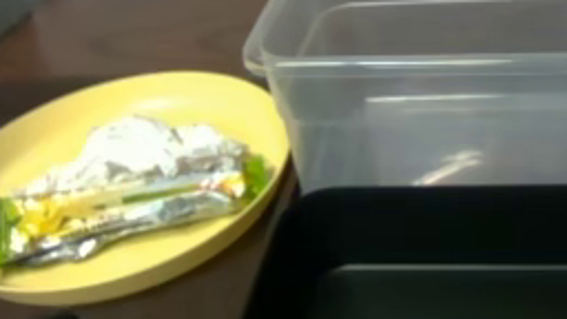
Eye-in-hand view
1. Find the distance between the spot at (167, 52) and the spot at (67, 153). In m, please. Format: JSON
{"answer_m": 0.135}
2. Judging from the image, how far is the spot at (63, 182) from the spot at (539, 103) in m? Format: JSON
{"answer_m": 0.264}
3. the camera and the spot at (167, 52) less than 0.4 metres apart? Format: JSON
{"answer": false}
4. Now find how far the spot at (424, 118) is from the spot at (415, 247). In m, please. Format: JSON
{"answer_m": 0.063}
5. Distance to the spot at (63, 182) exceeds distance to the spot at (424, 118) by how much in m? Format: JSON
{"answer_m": 0.123}
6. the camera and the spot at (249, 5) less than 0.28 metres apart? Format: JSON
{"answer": false}
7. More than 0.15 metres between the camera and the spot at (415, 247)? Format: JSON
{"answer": true}
